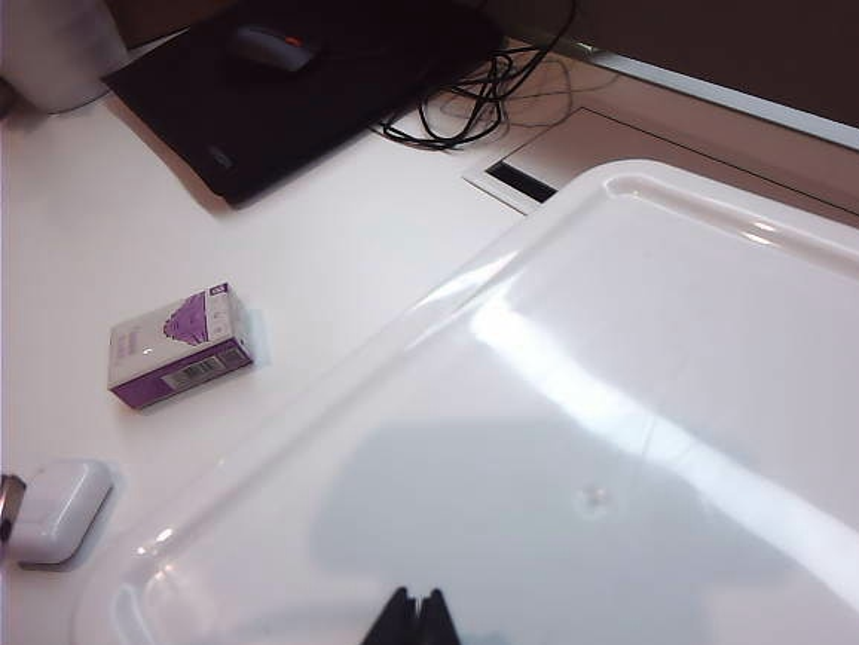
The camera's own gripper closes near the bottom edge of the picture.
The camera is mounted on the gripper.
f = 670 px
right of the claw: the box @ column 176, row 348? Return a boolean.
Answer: False
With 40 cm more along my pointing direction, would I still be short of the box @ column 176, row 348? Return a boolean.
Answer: False
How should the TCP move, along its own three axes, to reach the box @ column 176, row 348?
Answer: Left 17.3 cm / down 11.9 cm / forward 26.8 cm
